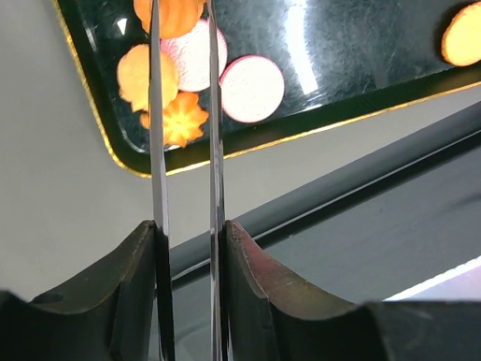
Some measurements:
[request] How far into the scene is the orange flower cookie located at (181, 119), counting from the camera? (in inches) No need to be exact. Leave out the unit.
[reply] 10
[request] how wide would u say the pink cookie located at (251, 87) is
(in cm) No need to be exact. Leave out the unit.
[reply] 4
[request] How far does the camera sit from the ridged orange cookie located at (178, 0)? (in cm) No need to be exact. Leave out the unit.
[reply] 18
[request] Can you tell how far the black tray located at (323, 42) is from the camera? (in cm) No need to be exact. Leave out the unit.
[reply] 25
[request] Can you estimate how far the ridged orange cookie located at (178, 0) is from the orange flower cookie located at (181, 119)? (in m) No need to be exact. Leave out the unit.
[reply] 0.08
